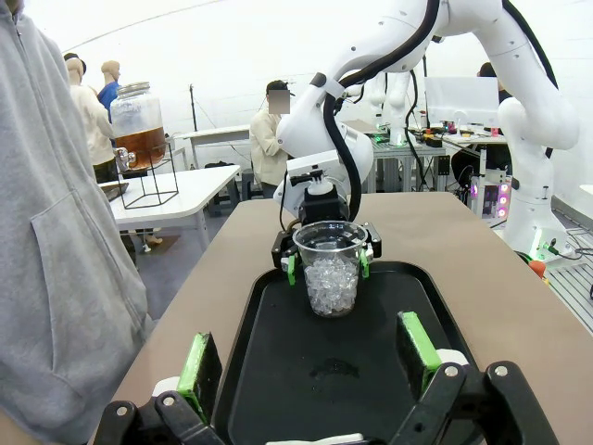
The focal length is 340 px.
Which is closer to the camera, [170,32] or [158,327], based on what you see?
[158,327]

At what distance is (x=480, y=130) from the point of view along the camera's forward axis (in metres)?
2.394

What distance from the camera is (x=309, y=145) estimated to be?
51.1 cm

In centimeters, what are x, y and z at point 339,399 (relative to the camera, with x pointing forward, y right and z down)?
(30.2, 4.2, 17.0)

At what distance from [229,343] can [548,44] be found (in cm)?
379.6

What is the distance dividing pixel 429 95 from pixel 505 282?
7.814ft

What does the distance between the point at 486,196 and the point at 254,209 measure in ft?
7.913

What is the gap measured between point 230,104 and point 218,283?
3.527m

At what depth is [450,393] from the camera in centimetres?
8.5

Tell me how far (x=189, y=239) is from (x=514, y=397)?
9.917 ft

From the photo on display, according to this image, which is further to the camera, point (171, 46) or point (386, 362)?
point (171, 46)

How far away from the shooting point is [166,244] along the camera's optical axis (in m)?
2.864

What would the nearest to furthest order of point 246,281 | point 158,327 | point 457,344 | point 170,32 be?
point 457,344 → point 158,327 → point 246,281 → point 170,32

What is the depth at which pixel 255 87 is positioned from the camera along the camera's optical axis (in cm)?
357.6

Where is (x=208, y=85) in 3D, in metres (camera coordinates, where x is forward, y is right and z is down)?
(3.592, -1.029, -1.655)

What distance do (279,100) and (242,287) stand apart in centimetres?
205.8

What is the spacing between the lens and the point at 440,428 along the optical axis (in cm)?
7.5

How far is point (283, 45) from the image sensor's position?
11.149ft

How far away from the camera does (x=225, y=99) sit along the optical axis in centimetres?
363.8

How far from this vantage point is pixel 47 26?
3.233m

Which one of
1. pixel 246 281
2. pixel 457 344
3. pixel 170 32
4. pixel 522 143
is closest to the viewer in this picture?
pixel 457 344

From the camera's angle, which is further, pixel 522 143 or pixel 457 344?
pixel 522 143

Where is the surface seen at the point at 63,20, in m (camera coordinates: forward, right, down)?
(3.241, -3.300, -2.922)
